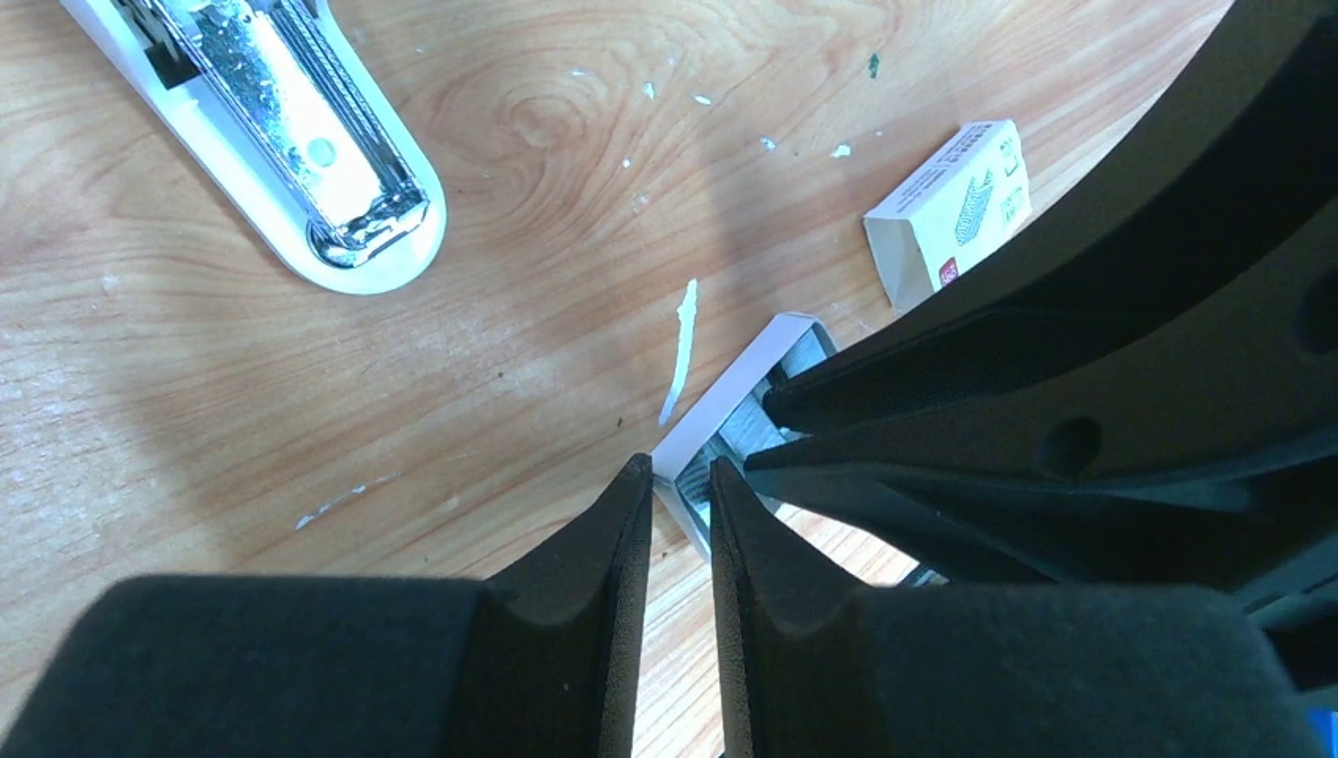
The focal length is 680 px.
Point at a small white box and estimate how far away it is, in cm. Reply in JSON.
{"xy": [955, 212], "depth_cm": 18.4}
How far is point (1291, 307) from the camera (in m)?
0.064
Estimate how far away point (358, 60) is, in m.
0.102
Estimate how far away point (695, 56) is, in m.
0.148
